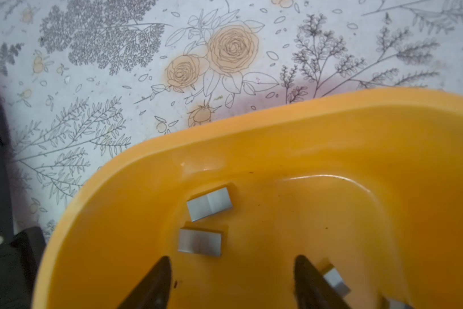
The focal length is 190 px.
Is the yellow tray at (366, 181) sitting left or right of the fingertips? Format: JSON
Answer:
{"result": "right"}
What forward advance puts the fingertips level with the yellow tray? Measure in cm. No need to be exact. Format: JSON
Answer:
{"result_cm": 3}
